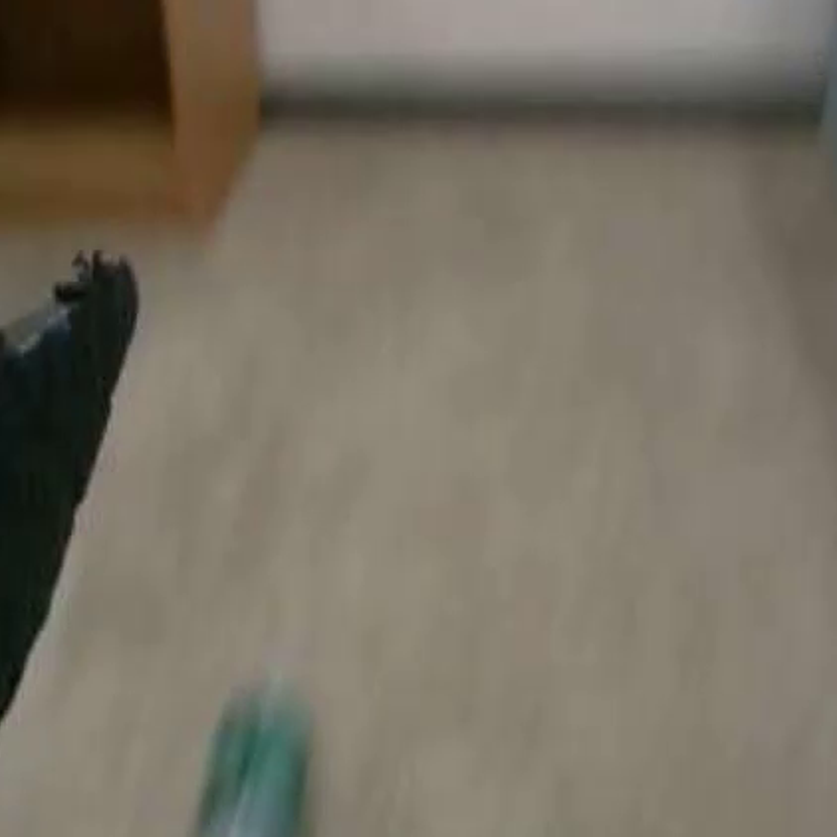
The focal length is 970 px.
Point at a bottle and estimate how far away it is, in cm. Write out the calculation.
Pixel: (250, 826)
Endpoints: (200, 801), (303, 806)
Apparent span = sqrt((303 - 200)^2 + (806 - 801)^2) = 103 px
Physical span: about 5.8 cm
Depth = focal length * physical span / apparent span = 970 * 5.8 / 103 = 54.6 cm
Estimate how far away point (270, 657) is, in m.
0.69
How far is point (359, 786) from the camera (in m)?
0.61
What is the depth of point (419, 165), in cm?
130.2
